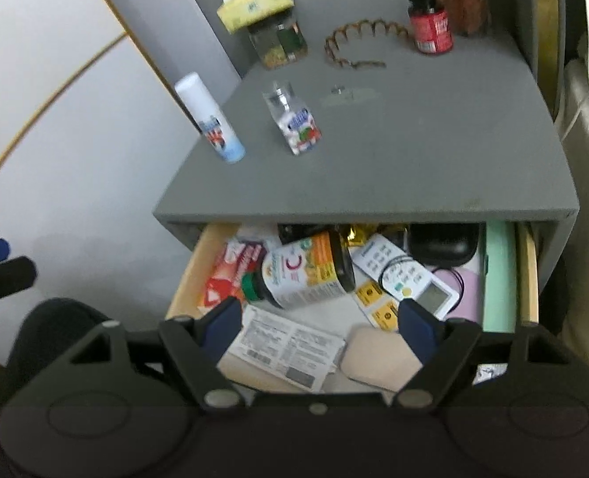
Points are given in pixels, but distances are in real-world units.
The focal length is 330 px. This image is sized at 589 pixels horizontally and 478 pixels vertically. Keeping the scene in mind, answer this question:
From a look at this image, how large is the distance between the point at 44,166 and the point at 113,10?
314mm

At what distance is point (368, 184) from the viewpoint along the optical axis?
30.5cm

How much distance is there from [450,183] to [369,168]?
0.084 metres

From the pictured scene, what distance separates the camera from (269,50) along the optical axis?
21.10 inches

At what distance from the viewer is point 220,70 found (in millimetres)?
674

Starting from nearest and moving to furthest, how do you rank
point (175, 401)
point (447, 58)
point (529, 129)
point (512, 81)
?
point (175, 401) → point (529, 129) → point (512, 81) → point (447, 58)

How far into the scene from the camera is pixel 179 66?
1.934 ft

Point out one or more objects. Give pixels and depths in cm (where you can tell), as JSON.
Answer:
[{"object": "white spray can", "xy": [210, 118], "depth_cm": 36.7}, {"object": "clear pill bottle", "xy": [294, 120]}, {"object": "green cap", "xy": [251, 287], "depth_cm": 41.7}, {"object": "printed sachet", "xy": [285, 345], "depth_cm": 38.9}, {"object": "beige compact", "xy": [378, 360], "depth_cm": 33.0}, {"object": "white remote", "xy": [404, 274], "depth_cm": 36.7}]

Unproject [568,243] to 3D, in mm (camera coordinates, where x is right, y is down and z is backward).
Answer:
(367, 8, -329)

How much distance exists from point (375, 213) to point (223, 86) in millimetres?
575

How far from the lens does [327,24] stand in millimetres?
540

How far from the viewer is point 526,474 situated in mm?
30

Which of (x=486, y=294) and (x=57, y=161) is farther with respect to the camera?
(x=57, y=161)

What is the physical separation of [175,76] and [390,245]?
53.9 centimetres

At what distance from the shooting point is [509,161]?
24.7 cm

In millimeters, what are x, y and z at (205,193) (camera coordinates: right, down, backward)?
(-114, -57, -406)

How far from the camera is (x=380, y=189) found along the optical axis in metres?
0.296

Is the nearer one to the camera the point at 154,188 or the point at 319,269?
the point at 319,269
